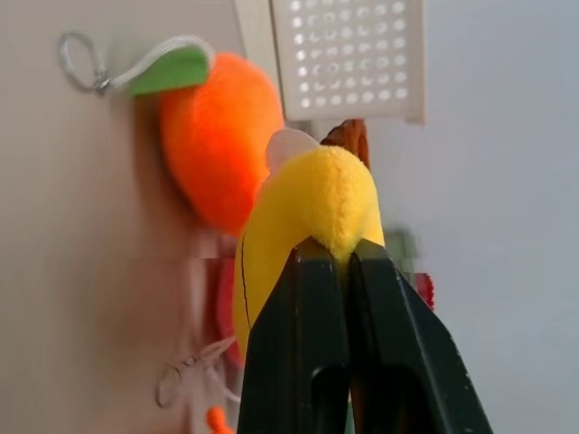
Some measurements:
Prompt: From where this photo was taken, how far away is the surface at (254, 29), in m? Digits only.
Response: 0.320

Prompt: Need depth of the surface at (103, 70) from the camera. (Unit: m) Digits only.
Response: 0.136

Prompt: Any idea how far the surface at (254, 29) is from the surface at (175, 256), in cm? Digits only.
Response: 21.8

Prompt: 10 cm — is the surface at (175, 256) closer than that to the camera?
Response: Nope

